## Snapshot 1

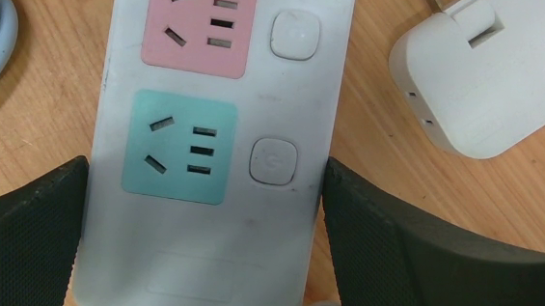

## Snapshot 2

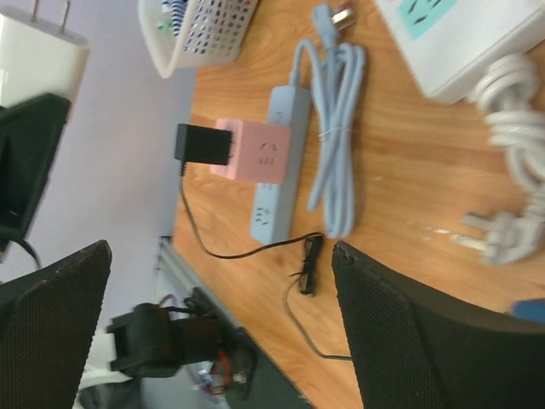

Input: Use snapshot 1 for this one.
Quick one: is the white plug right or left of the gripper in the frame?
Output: Right.
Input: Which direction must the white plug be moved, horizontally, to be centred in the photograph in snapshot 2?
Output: Right.
